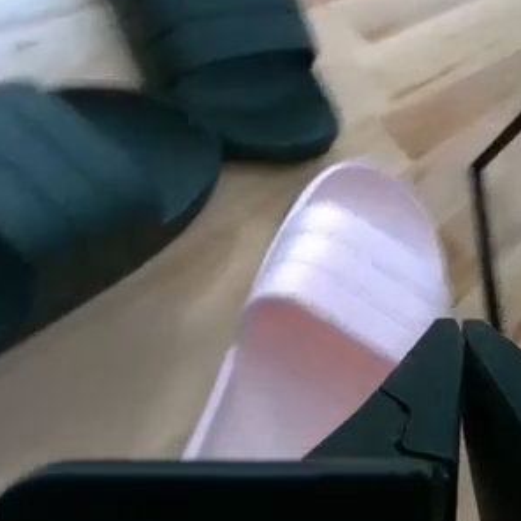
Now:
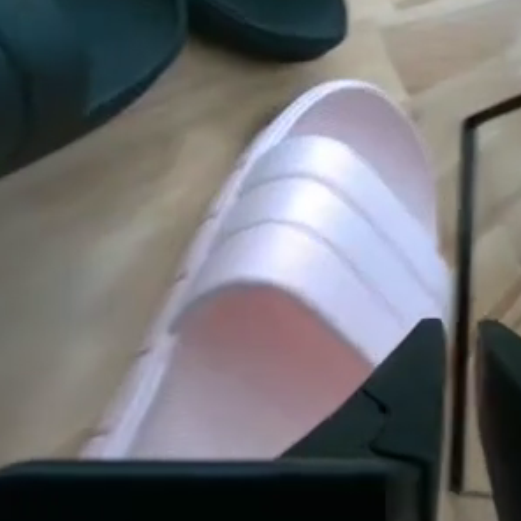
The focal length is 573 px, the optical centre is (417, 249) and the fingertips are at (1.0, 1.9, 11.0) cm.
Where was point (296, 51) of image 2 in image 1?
[305, 153]
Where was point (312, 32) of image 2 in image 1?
[310, 138]
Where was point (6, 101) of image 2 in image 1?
[114, 228]
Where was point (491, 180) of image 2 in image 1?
[507, 208]
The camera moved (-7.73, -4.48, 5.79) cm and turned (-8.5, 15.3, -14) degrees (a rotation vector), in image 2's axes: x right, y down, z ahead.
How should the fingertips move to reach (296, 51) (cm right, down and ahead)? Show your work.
Same point in image 1: (305, 153)
Lens distortion: small
Corrected for the turn = (305, 153) rotated by (8.5, -15.3, 14) degrees = (168, 2)
Parallax in x = 168 - 296 = -128 px
Pixels from centre = 168 - 417 = -249 px
Depth = (focal length * move right - pixels from centre * move ahead) / parallax = (573 * (-7.73) - (-249) * 5.79) / (-128) = (-4429.29 - (-1441.71)) / (-128) = -2987.58 / (-128) = 23.3 cm
Right of the camera = (x - centre x) * depth / focal length = (296 - 417) * 23.3 / 573 = -4.9 cm
Down from the camera = (y - centre y) * depth / focal length = (51 - 249) * 23.3 / 573 = -8.1 cm
Offset = (right, down, depth) - fingertips = (-4.9, -8.1, 23.3) - (1.0, 1.9, 11.0) = (-5.9, -10.0, 12.3) cm
Between the fingers? no
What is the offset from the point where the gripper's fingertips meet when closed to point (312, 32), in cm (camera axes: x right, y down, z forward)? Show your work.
Same point in image 1: (310, 138)
Lens distortion: small
Corrected for the turn = (310, 138) rotated by (8.5, -15.3, 14) degrees = (178, -14)
Parallax in x = 178 - 312 = -134 px
Pixels from centre = 178 - 417 = -239 px
Depth = (focal length * move right - pixels from centre * move ahead) / parallax = (573 * (-7.73) - (-239) * 5.79) / (-134) = (-4429.29 - (-1383.81)) / (-134) = -3045.48 / (-134) = 22.7 cm
Right of the camera = (x - centre x) * depth / focal length = (312 - 417) * 22.7 / 573 = -4.2 cm
Down from the camera = (y - centre y) * depth / focal length = (32 - 249) * 22.7 / 573 = -8.6 cm
Offset = (right, down, depth) - fingertips = (-4.2, -8.6, 22.7) - (1.0, 1.9, 11.0) = (-5.2, -10.5, 11.7) cm
Between the fingers? no
